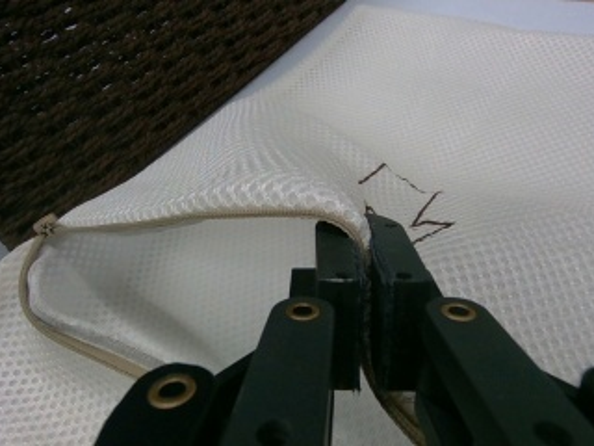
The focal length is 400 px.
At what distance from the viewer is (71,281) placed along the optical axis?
15.9 centimetres

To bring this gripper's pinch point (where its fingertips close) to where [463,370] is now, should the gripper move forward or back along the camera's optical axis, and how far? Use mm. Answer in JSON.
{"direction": "back", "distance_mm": 56}

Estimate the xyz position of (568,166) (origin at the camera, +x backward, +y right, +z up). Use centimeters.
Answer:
(-19.4, 13.7, 2.9)

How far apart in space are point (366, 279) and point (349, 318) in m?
0.015

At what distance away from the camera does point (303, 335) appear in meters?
0.066

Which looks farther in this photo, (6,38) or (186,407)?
(6,38)

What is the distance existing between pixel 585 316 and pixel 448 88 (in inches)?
6.91

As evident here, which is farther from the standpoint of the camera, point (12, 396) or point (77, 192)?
point (77, 192)

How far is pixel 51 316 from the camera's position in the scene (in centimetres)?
14.2

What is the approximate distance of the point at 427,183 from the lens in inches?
8.13

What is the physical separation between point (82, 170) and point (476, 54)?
260 mm

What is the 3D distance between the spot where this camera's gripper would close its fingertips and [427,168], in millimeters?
121

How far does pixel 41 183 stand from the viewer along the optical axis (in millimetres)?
220

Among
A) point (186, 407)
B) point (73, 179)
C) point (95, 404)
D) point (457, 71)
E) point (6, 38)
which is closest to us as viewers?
point (186, 407)

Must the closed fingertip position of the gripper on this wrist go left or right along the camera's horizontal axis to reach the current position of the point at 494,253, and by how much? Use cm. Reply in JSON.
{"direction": "right", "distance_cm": 6.5}

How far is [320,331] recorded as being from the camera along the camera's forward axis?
6.6 centimetres

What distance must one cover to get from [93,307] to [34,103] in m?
0.115

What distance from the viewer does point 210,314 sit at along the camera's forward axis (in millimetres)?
174

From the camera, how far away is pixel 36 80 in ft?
0.662

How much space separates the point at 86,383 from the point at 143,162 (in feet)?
0.538

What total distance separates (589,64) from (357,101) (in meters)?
0.144

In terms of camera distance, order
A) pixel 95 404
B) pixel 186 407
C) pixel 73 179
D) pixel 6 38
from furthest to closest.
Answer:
pixel 73 179
pixel 6 38
pixel 95 404
pixel 186 407

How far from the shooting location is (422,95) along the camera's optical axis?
0.255 meters

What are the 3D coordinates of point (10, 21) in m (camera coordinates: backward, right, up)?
(-0.186, -0.127, 0.090)

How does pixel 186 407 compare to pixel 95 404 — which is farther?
pixel 95 404

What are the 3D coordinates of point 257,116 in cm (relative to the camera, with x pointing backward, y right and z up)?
(-26.5, -2.5, 7.0)

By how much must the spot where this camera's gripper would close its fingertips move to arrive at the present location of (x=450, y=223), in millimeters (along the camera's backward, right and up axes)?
(-69, 55, 6)
